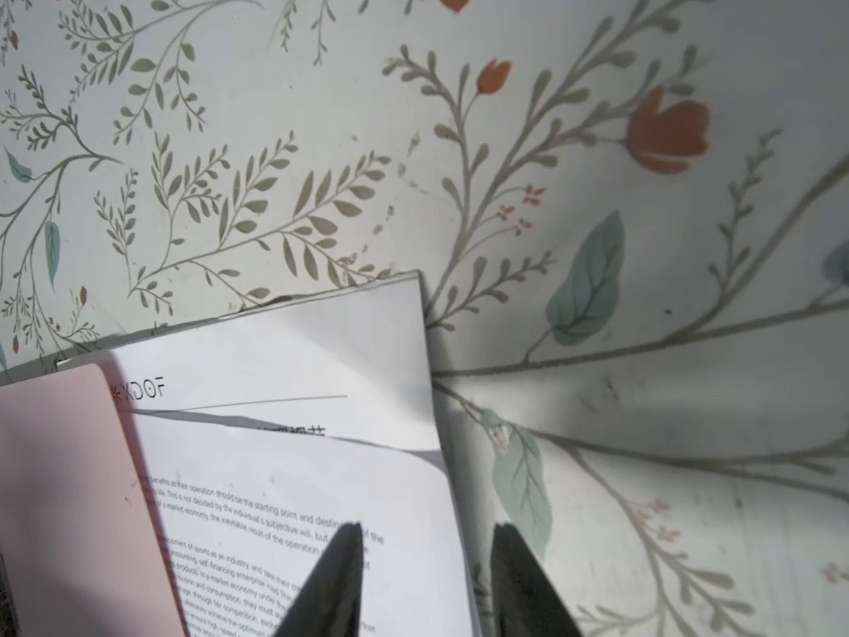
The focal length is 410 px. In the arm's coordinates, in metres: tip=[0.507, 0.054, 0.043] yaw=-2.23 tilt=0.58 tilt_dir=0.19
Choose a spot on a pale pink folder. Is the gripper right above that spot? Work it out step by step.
Pale pink folder: at (12, 460)
Going straight down, the gripper lands at: (469, 484)
Offset right in the image ≈ -0.298 m
Offset up in the image ≈ -0.051 m, ignoring height (the point only appears above the landing spot because of the viewpoint)
Image right, in the arm's axes = (cos(yaw), sin(yaw)) = (cos(-2.23), sin(-2.23)) = (-0.612, -0.790)
Image up, in the arm's axes = (-sin(yaw), cos(yaw)) = (0.790, -0.612)
Move = offset right · image right + offset up · image up = -0.298 · (-0.612, -0.790) + (-0.051) · (0.790, -0.612) = (0.142, 0.267) m
New position = tip + move = (0.507, 0.054) + (0.142, 0.267) = (0.649, 0.321) m
Distance to move = √(0.142² + 0.267²) = 0.302 m
Lined up (within 0.02 m)? 0.302 ≥ 0.02, so no
